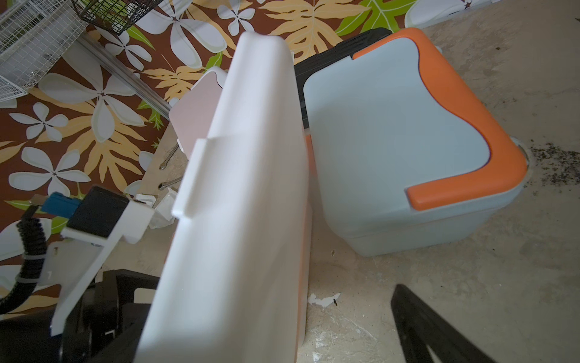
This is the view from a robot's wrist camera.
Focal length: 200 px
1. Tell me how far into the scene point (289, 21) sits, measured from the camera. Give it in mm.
513 millimetres.
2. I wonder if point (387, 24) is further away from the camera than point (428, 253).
Yes.
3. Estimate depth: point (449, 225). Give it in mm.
196 millimetres.
